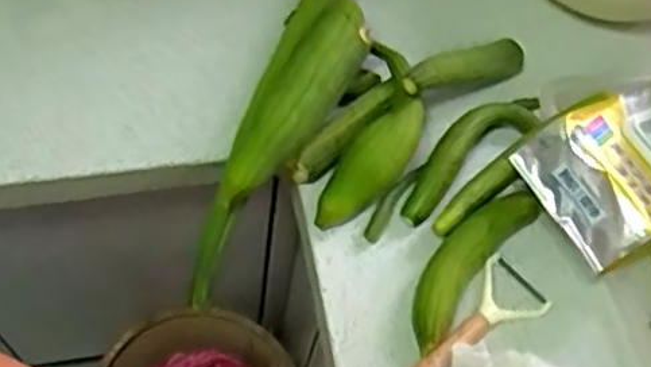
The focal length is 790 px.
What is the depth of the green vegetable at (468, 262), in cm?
65.4
